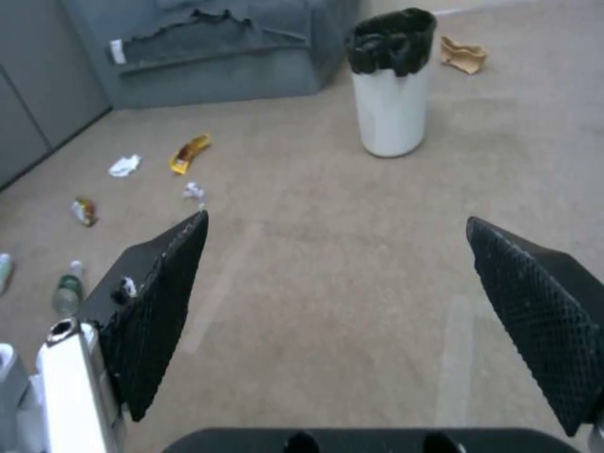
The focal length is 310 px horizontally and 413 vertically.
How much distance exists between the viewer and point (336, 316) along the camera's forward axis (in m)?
0.632

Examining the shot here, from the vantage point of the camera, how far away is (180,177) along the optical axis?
1.179 m

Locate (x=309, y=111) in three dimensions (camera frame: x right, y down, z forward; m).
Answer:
(0.030, -0.376, 1.280)

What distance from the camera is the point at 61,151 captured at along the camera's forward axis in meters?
1.711

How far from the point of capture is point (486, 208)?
0.726 m

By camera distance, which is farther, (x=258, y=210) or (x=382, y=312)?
(x=258, y=210)

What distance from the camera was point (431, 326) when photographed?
0.574 meters

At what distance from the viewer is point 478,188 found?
777 mm

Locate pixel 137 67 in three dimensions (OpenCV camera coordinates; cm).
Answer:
(-88.1, -66.6, 164.6)

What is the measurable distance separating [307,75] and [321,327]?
0.971 m

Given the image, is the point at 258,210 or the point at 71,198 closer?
the point at 258,210

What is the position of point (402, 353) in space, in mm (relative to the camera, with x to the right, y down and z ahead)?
(179, 161, 552)

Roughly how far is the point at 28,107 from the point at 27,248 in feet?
2.777

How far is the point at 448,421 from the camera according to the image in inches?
18.39

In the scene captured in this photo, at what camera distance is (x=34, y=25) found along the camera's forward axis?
158.6cm

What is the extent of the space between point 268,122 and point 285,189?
0.432 m

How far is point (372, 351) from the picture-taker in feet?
1.863

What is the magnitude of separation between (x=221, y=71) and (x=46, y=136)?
1038 mm

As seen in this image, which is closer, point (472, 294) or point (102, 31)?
point (472, 294)

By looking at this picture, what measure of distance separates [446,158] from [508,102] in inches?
12.63

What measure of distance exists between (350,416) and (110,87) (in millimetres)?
2037

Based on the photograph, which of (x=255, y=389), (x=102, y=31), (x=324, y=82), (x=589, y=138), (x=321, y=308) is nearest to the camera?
(x=255, y=389)

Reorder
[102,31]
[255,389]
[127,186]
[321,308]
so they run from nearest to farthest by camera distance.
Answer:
1. [255,389]
2. [321,308]
3. [127,186]
4. [102,31]
